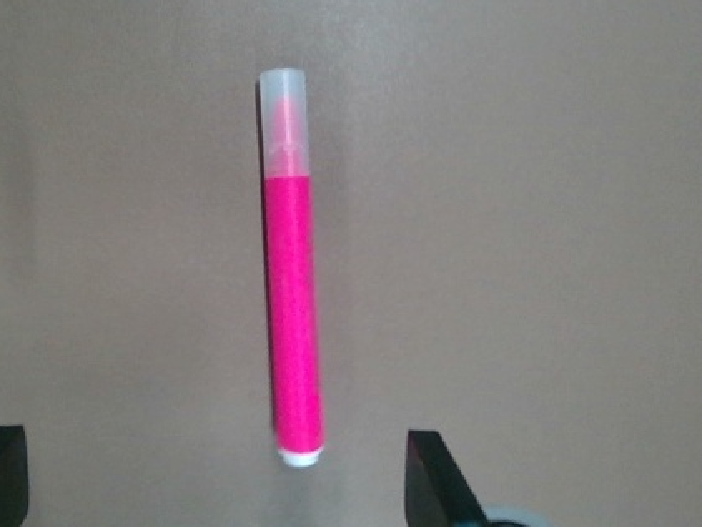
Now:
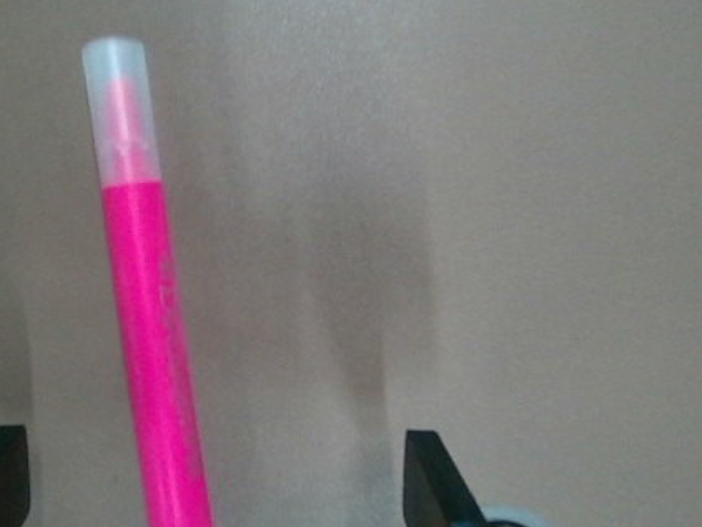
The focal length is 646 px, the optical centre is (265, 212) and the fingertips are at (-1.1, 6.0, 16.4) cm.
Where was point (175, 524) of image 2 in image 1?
[301, 426]
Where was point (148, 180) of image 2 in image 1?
[303, 175]
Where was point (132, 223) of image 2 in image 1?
[290, 206]
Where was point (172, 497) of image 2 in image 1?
[300, 407]
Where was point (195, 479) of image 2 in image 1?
[315, 397]
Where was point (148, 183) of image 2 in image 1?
[303, 177]
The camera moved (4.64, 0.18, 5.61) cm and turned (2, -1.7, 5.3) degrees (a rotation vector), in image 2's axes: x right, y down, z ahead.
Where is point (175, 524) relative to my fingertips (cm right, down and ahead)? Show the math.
Match in image 1: (301, 426)
Lens distortion: small
Corrected for the turn = (301, 426) rotated by (-2, 1.7, -5.3) degrees = (342, 447)
Shift in x = 342 − 175 = 167 px
Pixels from centre = 342 − 265 = 77 px
Depth = (focal length × move right − pixels from centre × move ahead) ÷ shift = (646 × 4.64 − 77 × 5.61) ÷ 167 = (2997.44 − 431.97) ÷ 167 = 2565.47 ÷ 167 = 15.4 cm
Right of the camera = (x − centre x) × depth ÷ focal length = (175 − 265) × 15.4 ÷ 646 = -2.1 cm
Down from the camera = (y − centre y) × depth ÷ focal length = (524 − 212) × 15.4 ÷ 646 = 7.4 cm
From the fingertips = (right, down, depth) − fingertips = (-2.1, 7.4, 15.4) − (-1.1, 6.0, 16.4) = (-1.0, 1.4, -1.0) cm
Would closing now pinch that exact spot? maybe
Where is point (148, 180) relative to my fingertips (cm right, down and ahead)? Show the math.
Match in image 1: (303, 175)
Lens distortion: small
Corrected for the turn = (303, 175) rotated by (-2, 1.7, -5.3) degrees = (320, 193)
Shift in x = 320 − 148 = 172 px
Pixels from centre = 320 − 265 = 55 px
Depth = (focal length × move right − pixels from centre × move ahead) ÷ shift = (646 × 4.64 − 55 × 5.61) ÷ 172 = (2997.44 − 308.55) ÷ 172 = 2688.89 ÷ 172 = 15.6 cm
Right of the camera = (x − centre x) × depth ÷ focal length = (148 − 265) × 15.6 ÷ 646 = -2.8 cm
Down from the camera = (y − centre y) × depth ÷ focal length = (180 − 212) × 15.6 ÷ 646 = -0.8 cm
From the fingertips = (right, down, depth) − fingertips = (-2.8, -0.8, 15.6) − (-1.1, 6.0, 16.4) = (-1.7, -6.8, -0.8) cm
Would closing now pinch that exact spot? no
